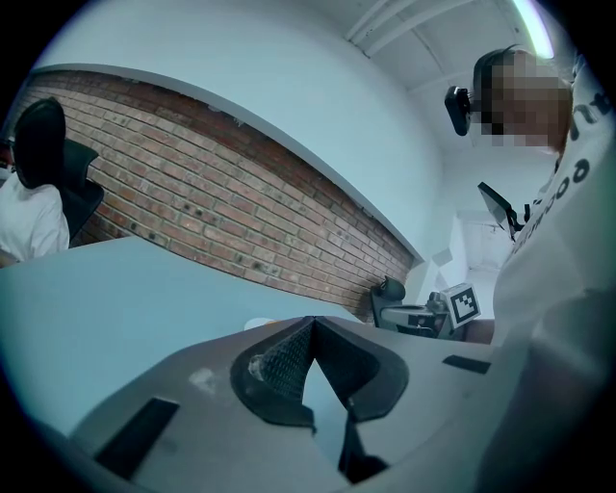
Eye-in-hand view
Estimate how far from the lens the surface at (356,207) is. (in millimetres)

Roughly 954 mm from the viewpoint.

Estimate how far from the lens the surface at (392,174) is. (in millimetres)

Roughly 895 mm from the viewpoint.

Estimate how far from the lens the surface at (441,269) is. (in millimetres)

Roughly 1527 mm from the viewpoint.

